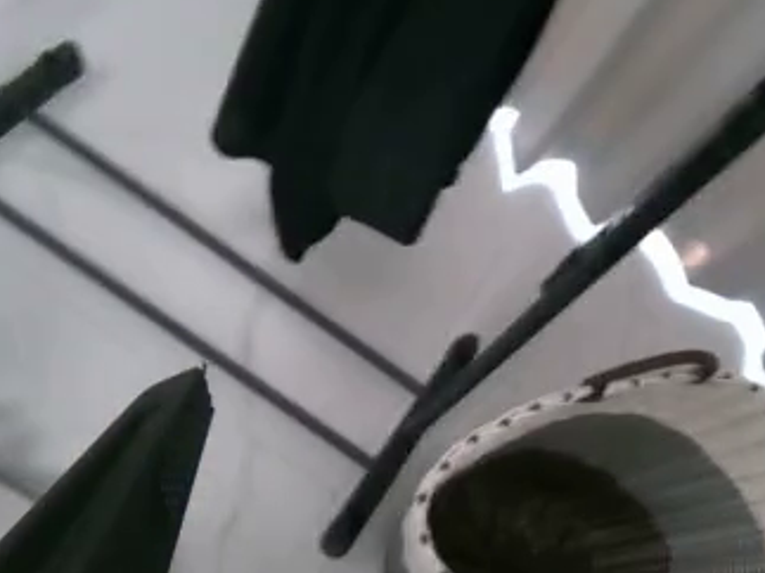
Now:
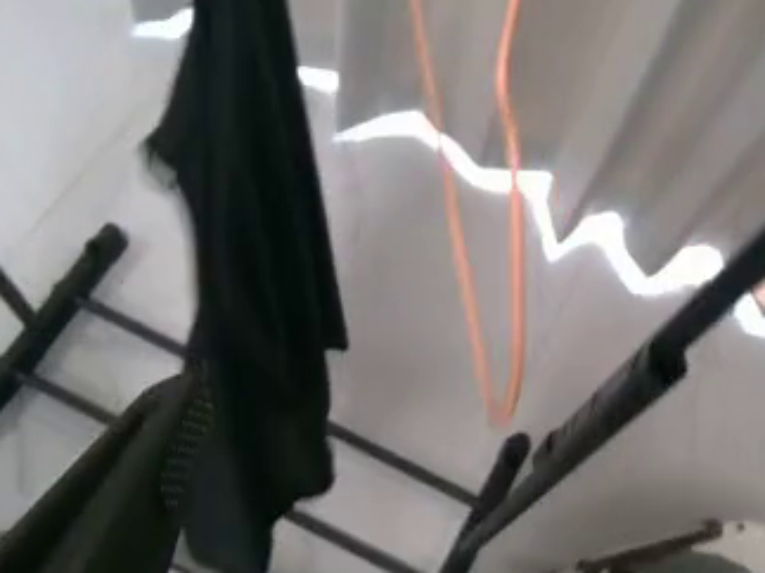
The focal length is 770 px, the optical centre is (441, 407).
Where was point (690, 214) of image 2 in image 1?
[641, 167]
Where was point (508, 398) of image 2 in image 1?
[458, 304]
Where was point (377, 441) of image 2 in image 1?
[333, 319]
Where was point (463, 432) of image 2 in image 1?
[412, 328]
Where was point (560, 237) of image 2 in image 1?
[518, 170]
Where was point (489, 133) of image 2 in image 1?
hidden
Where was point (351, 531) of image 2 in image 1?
[295, 399]
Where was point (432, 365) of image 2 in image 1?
[389, 259]
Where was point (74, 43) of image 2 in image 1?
out of view
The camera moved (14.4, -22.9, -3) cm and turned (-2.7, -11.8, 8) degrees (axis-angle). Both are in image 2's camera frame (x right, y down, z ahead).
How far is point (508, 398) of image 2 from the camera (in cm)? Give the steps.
Match in image 1: (458, 304)
Lens distortion: small
Without the rotation = (458, 304) rotated by (2.7, 11.8, -8) degrees = (602, 251)
Disparity in y = 251 − 398 = -147 px
Pixels from centre = 251 − 407 = -156 px
Depth = (focal length × move down − pixels from centre × move ahead) ÷ disparity = (770 × (-22.9) − (-156) × (-3)) ÷ (-147) = (-17633 − 468) ÷ (-147) = -18101 ÷ (-147) = 123.1 cm
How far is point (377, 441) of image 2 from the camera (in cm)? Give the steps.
Match in image 1: (333, 319)
Lens distortion: small
Without the rotation = (333, 319) rotated by (2.7, 11.8, -8) degrees = (478, 288)
Disparity in y = 288 − 441 = -153 px
Pixels from centre = 288 − 407 = -119 px
Depth = (focal length × move down − pixels from centre × move ahead) ÷ disparity = (770 × (-22.9) − (-119) × (-3)) ÷ (-153) = (-17633 − 357) ÷ (-153) = -17990 ÷ (-153) = 117.6 cm
